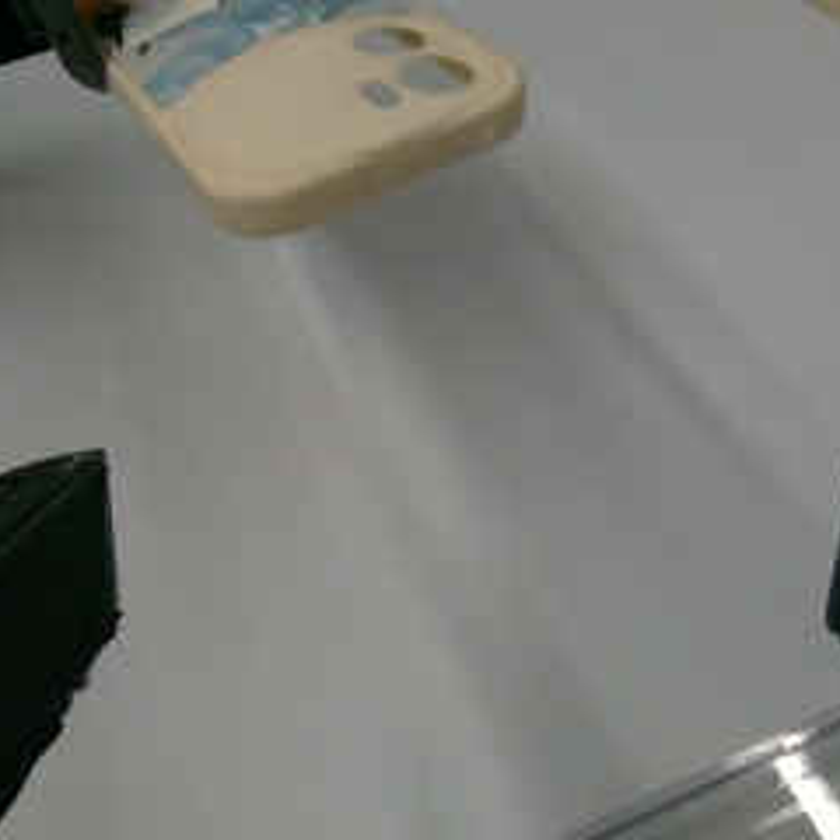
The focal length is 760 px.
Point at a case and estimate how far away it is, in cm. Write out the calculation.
Location: (330, 106)
Opposite edges: (141, 119), (519, 119)
Apparent span = 519 - 141 = 378 px
Real span ≈ 9.0 cm
Depth = focal length * real span / apparent span = 760 * 9.0 / 378 = 18.1 cm
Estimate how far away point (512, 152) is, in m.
0.37
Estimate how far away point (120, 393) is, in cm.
32.1
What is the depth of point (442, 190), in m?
0.36
